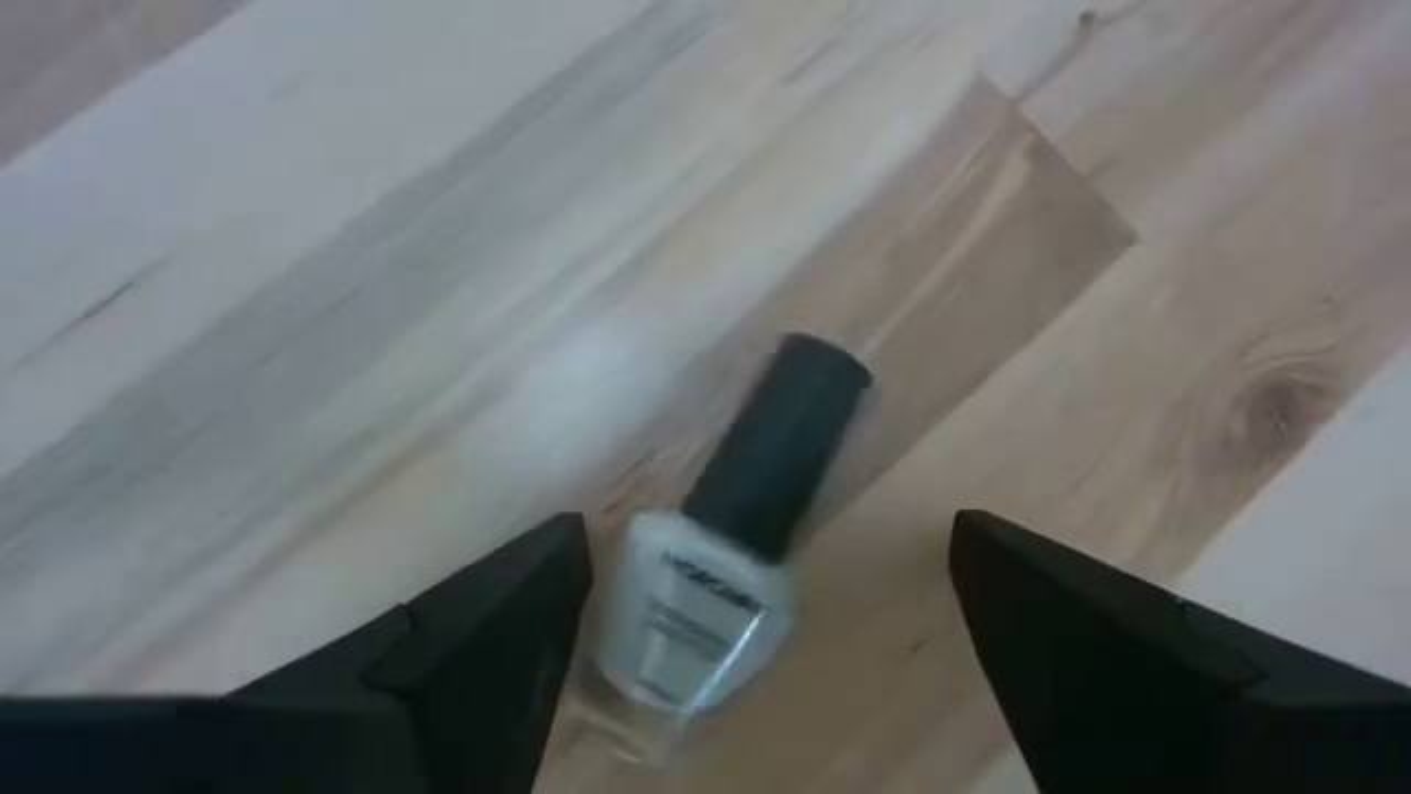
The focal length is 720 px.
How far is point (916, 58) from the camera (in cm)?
12.2
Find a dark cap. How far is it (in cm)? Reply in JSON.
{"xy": [777, 451], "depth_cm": 10.9}
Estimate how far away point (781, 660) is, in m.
0.108
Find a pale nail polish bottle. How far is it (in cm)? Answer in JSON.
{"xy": [688, 629], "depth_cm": 10.0}
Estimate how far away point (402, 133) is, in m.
0.114
